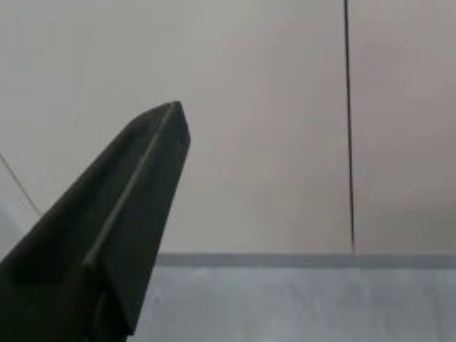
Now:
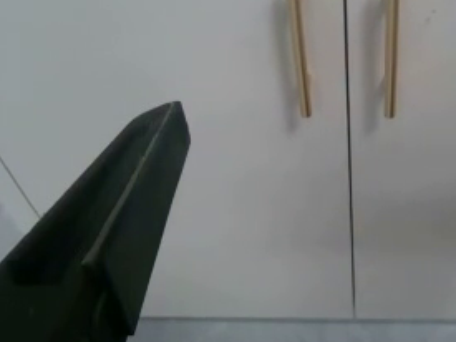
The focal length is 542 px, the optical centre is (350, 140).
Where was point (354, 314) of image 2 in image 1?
[353, 251]
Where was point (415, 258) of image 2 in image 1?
[425, 167]
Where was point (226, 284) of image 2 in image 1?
[201, 204]
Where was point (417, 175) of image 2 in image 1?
[428, 43]
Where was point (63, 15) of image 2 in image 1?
out of view
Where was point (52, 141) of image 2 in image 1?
out of view
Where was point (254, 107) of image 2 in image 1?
out of view
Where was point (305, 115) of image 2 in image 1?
out of view
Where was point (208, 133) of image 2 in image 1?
out of view
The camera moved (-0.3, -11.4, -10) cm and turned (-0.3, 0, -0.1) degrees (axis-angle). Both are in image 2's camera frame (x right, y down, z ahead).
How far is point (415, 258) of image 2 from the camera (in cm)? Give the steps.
Same point in image 1: (425, 167)
Lens distortion: small
With the camera's turn undone = (425, 167) rotated by (0.3, 0, 0.1) degrees = (425, 164)
Disparity in y = 164 - 258 = -94 px
Pixels from centre = 164 - 140 = 24 px
Depth = (focal length · move down - pixels from centre · move ahead) / disparity = (542 · (-11.4) - 24 · (-10)) / (-94) = (-6178.8 - (-240)) / (-94) = -5938.8 / (-94) = 63.2 cm
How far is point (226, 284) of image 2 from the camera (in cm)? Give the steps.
Same point in image 1: (201, 204)
Lens distortion: small
With the camera's turn undone = (201, 204) rotated by (0.3, 0, 0.1) degrees = (201, 201)
Disparity in y = 201 - 284 = -83 px
Pixels from centre = 201 - 140 = 61 px
Depth = (focal length · move down - pixels from centre · move ahead) / disparity = (542 · (-11.4) - 61 · (-10)) / (-83) = (-6178.8 - (-610)) / (-83) = -5568.8 / (-83) = 67.1 cm
